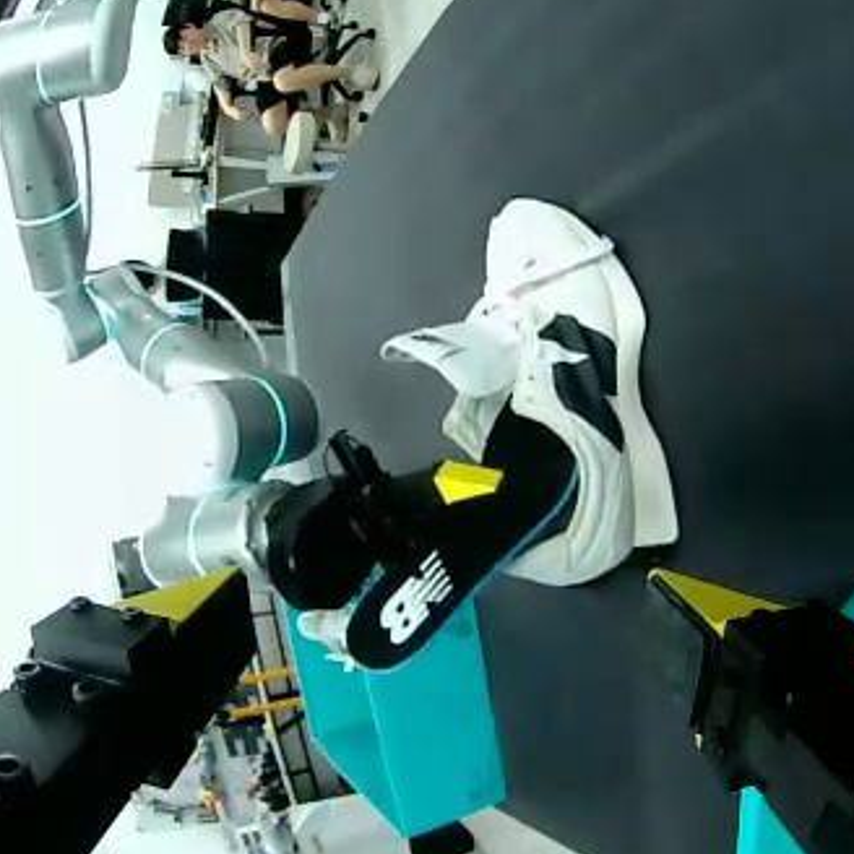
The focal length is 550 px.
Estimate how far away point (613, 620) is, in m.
0.395
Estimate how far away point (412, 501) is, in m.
0.369
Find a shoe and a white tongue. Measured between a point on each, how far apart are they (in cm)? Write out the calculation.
Shoe: at (548, 344), depth ≈ 35.8 cm
White tongue: at (472, 352), depth ≈ 33.0 cm
Gap across the image ≈ 5.1 cm
Depth gap = 35.8 - 33.0 = 2.8 cm
Straight-line distance = √(gap across the image² + depth gap²) = √(5.1² + 2.8²) = 5.8 cm
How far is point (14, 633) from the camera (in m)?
2.170
